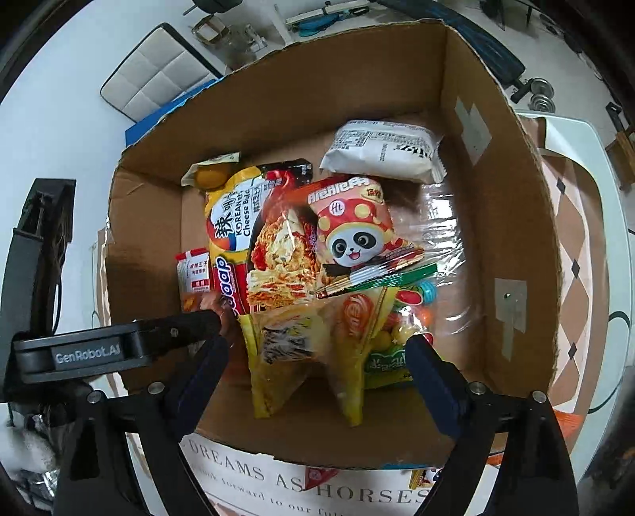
From where this photo was taken, how far away is the surface at (143, 201)? Report lengths in mm. Roughly is fine. 238
What distance is the surface at (327, 114) from the camera at? Report lengths in mm. Roughly is fine. 200
How far off is the surface at (455, 222) from the surface at (143, 201)? Report lengths in mm. Roughly is fine. 341
